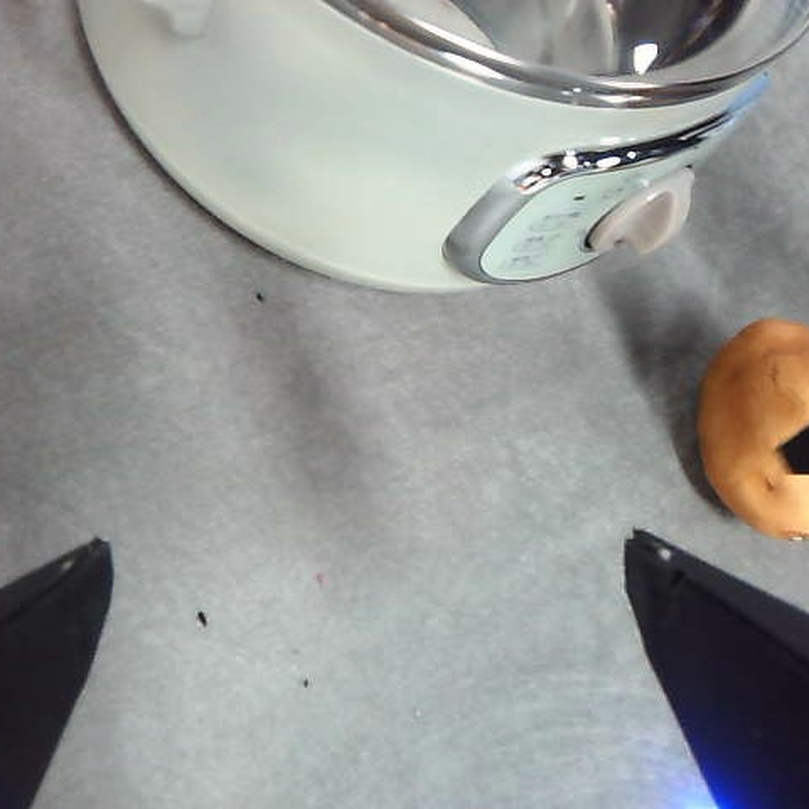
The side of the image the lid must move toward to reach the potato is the right.
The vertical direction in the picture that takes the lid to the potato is down.
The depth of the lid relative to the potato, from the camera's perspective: closer.
